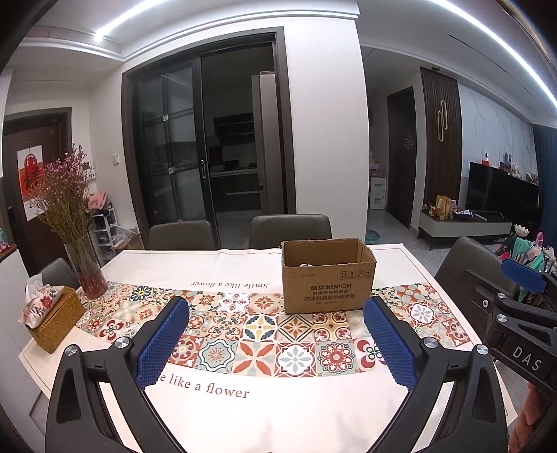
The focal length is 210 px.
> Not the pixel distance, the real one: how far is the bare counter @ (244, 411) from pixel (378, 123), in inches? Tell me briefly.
The distance separating the bare counter @ (244, 411) and pixel (378, 123) is roughly 173.0in.
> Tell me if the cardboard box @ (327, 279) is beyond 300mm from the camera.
Yes
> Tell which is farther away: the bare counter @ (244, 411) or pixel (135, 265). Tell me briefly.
Between the bare counter @ (244, 411) and pixel (135, 265), the one lying at greater depth is pixel (135, 265).
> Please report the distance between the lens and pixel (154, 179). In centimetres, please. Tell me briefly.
Pixel (154, 179) lies at roughly 177.9cm from the camera.
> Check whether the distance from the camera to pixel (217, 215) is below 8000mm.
Yes
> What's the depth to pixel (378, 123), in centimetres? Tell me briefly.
The z-distance from the camera to pixel (378, 123) is 332.3cm.
